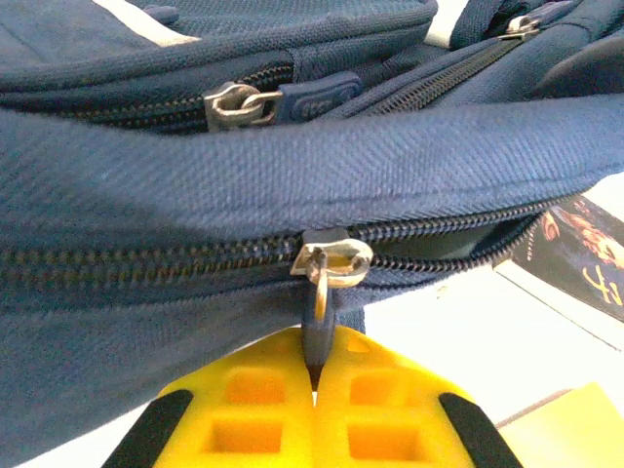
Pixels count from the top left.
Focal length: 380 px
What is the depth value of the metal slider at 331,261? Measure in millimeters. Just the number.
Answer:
65
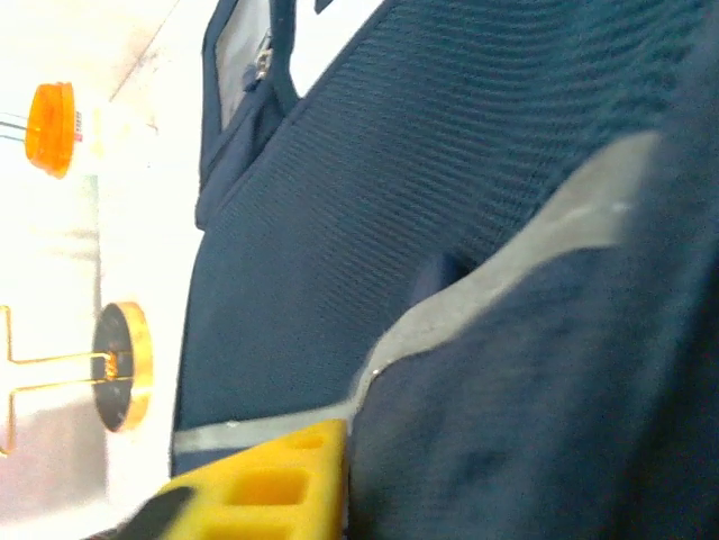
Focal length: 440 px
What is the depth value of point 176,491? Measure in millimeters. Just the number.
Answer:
63
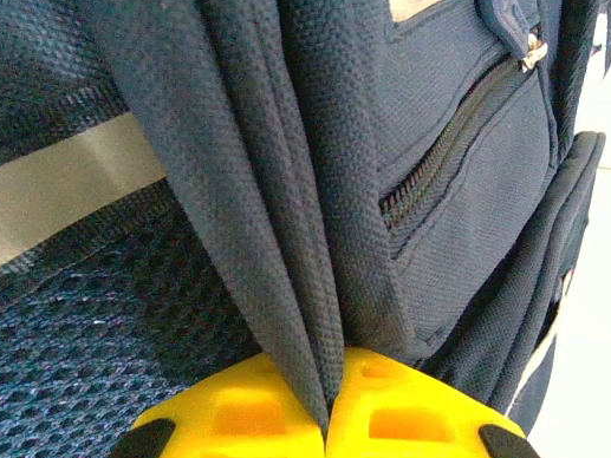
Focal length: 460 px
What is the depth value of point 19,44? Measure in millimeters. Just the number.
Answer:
64
